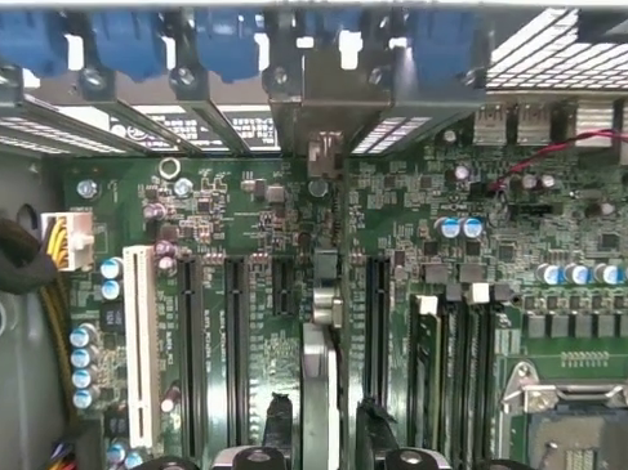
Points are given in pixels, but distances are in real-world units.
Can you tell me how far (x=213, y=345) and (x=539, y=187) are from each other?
158 mm

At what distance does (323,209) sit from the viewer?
22.3 centimetres

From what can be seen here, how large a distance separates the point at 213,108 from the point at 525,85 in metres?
0.116

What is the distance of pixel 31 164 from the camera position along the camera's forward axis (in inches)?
8.04

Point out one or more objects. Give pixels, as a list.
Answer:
- gpu [321, 389]

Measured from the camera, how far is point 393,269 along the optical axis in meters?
0.224

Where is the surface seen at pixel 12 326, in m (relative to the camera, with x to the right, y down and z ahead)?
(-0.115, 0.035, 0.188)

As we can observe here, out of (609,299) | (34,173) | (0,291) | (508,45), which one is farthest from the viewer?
(609,299)

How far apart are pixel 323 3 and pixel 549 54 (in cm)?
9.6

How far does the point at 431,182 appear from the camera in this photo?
8.78 inches

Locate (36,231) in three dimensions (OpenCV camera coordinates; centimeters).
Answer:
(-11.5, -0.2, 20.7)

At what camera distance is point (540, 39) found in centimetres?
12.7

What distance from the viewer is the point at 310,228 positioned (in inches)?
8.79

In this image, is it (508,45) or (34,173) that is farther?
(34,173)

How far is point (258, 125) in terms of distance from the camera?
6.09 inches

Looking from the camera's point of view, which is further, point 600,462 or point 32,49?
point 600,462

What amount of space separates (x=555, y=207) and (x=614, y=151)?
0.113 feet

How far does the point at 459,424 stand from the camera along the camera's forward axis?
0.228 metres
